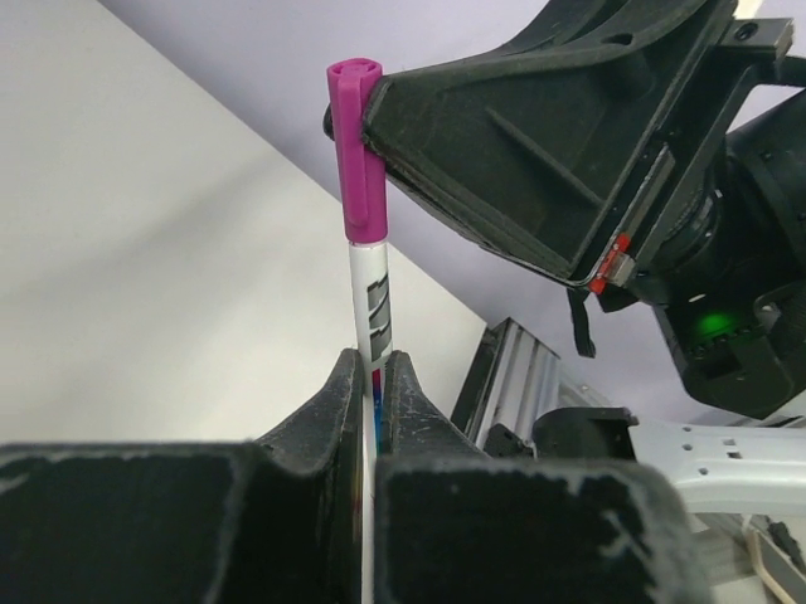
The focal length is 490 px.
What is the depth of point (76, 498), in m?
0.032
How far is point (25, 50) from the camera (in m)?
0.475
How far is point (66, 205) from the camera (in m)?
0.397
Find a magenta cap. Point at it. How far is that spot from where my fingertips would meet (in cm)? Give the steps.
Where the fingertips would meet: at (405, 367), depth ≈ 14.9 cm
Magenta cap: at (350, 78), depth ≈ 10.5 cm
Ahead = object depth - fingertip depth = 10.5 - 14.9 = -4.4 cm
Right of the fingertips ≈ -1.2 cm
Down from the fingertips ≈ -6.8 cm
Straight-line distance = √(ahead² + right² + down²) = √((-4.4)² + (-1.2)² + (-6.8)²) = 8.2 cm
